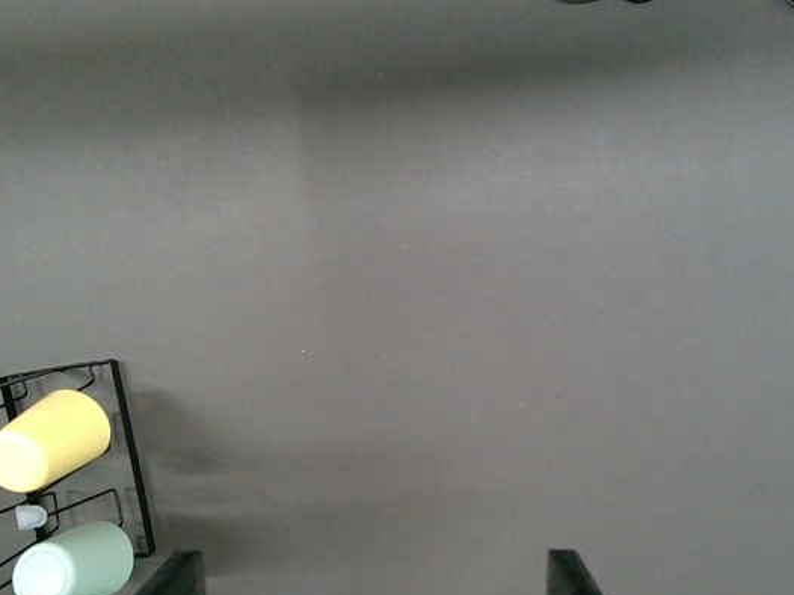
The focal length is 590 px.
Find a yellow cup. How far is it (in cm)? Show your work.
Location: (61, 434)
Edge pixels: (25, 411), (67, 474)
Apparent span = √((67 − 25)² + (474 − 411)²) = 76 px
Real span ≈ 6.8 cm
Distance from the camera = focal length × real span ÷ apparent span = 590 × 6.8 ÷ 76 = 52.8 cm
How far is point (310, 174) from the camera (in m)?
0.578
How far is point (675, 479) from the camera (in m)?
0.605
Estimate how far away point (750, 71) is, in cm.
53.5
